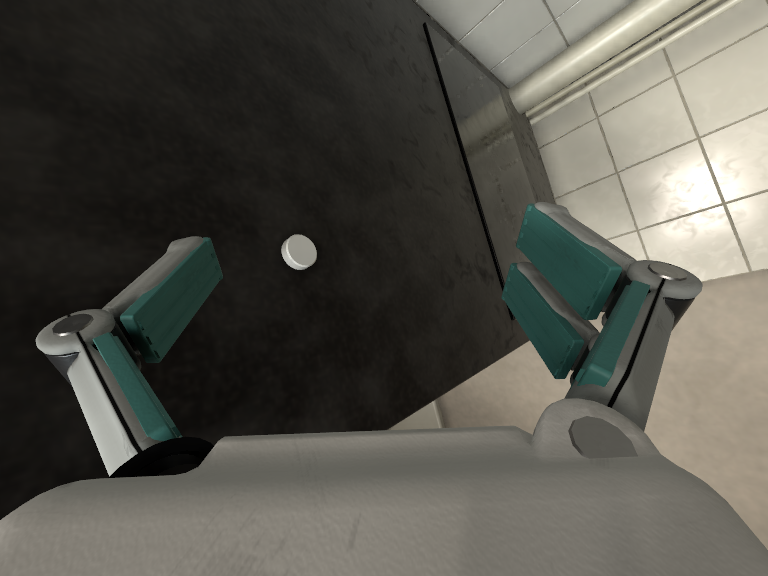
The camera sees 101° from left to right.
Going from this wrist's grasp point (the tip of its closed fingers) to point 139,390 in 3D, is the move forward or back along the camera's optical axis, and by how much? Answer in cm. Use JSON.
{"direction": "back", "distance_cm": 6.6}

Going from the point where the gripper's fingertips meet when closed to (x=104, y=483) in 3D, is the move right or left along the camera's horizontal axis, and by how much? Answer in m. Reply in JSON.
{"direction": "left", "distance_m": 0.026}

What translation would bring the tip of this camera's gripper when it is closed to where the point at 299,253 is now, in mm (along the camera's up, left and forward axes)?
(12, 56, 104)

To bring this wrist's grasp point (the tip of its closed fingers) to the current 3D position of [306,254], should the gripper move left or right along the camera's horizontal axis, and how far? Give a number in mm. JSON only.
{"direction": "left", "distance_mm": 52}

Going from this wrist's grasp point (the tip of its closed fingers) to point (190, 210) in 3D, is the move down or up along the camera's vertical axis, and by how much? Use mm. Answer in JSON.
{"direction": "up", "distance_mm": 35}

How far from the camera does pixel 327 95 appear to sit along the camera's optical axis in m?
0.315

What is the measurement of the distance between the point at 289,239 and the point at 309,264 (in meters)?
0.023

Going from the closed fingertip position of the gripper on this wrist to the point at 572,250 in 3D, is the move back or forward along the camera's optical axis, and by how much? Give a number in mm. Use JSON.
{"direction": "back", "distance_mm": 35}

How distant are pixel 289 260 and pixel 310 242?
24mm

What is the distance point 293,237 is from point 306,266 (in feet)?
0.076

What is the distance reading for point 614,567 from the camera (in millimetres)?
29

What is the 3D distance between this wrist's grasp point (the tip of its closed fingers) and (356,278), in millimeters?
150

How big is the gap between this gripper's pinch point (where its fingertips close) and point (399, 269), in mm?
195

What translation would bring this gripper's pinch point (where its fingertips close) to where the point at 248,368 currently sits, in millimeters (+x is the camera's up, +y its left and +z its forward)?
(-63, 78, 66)

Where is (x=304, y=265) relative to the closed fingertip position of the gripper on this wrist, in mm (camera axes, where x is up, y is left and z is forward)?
(3, 53, 105)

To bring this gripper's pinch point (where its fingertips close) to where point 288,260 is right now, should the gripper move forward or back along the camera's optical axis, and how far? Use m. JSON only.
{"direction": "forward", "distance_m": 0.101}

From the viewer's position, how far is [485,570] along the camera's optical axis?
0.028m

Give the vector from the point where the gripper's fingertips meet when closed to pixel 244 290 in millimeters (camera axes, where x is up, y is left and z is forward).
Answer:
(-15, 85, 77)

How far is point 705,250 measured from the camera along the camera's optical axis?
0.682 meters

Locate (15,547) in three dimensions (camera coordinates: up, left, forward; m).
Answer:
(-0.024, 0.034, 0.029)
